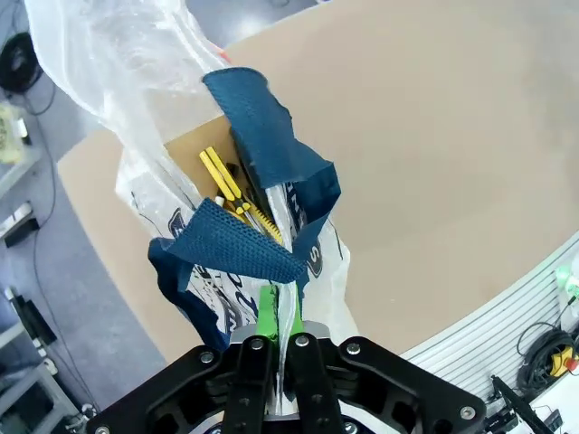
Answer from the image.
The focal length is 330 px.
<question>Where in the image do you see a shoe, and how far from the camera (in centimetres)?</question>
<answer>not found</answer>
